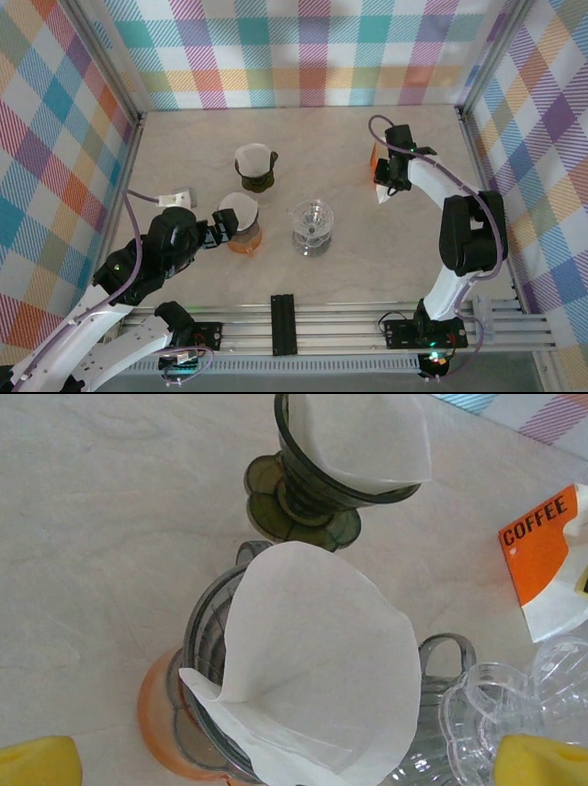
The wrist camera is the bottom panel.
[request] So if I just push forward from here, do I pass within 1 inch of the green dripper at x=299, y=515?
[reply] Yes.
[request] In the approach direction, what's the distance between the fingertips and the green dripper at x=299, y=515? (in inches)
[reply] 9.2
